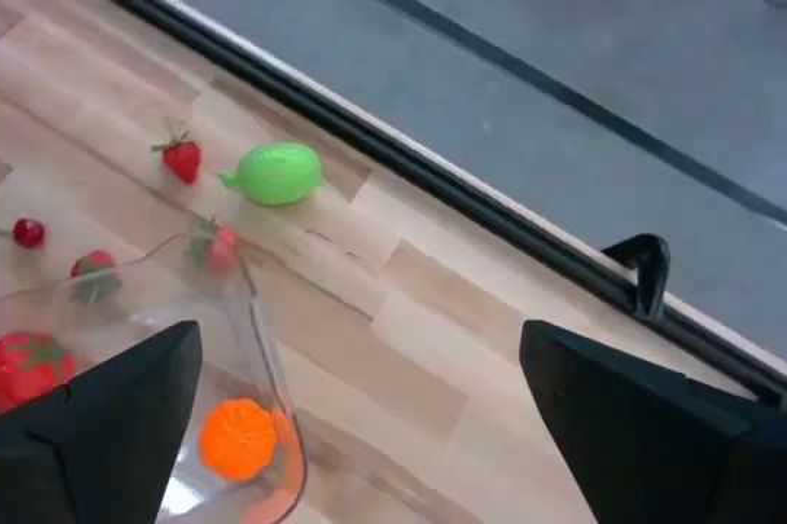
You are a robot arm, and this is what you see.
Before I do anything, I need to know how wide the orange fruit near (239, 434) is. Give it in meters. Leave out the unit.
0.050
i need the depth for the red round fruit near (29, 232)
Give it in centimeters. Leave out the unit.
35.6
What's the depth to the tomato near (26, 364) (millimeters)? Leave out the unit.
296
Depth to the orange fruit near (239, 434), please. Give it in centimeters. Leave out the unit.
31.4
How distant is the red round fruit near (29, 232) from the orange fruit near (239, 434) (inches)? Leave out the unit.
8.6
